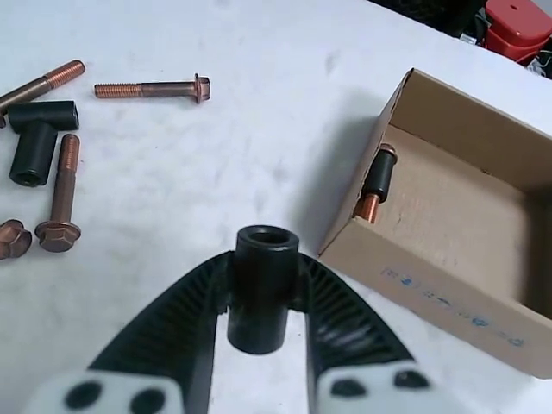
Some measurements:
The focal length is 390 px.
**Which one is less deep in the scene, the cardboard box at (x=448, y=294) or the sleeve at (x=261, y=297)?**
The sleeve

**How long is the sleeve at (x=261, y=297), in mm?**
41 mm

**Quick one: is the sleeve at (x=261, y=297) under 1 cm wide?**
No

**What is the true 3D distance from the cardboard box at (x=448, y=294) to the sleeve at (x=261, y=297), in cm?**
11.3 cm

